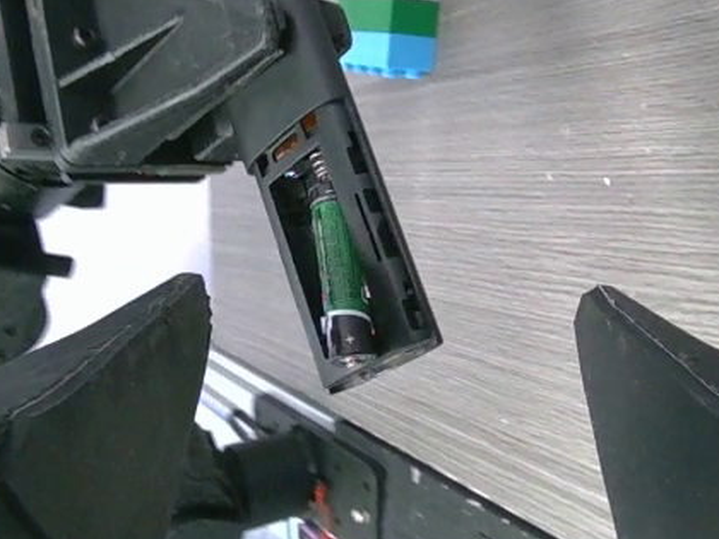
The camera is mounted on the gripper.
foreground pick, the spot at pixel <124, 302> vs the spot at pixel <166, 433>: spot at pixel <166, 433>
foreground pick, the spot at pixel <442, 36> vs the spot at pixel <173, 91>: spot at pixel <173, 91>
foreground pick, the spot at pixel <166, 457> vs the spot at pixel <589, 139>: spot at pixel <166, 457>
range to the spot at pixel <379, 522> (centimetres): 49.6
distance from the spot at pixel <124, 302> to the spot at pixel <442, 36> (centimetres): 53.2
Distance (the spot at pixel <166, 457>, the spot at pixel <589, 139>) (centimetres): 24.8
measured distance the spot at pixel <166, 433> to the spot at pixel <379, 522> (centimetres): 39.5
